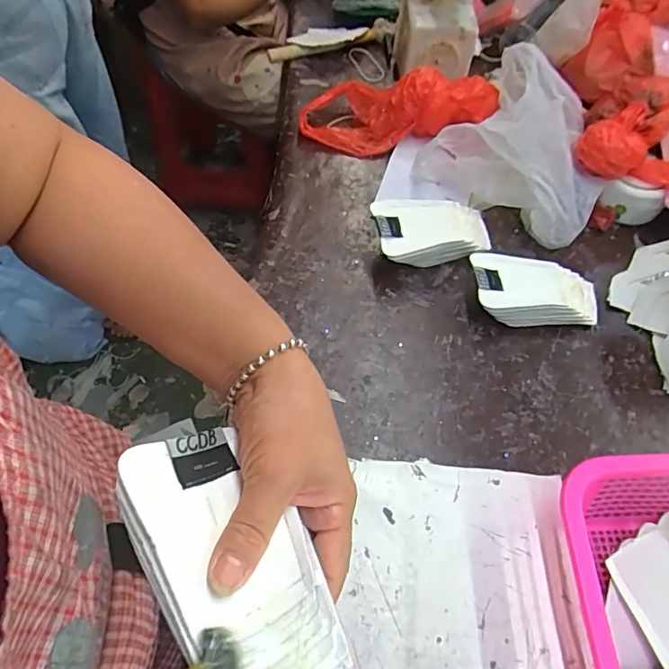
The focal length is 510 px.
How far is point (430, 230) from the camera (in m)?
0.626
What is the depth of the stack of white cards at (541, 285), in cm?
60.8
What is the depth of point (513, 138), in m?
0.632
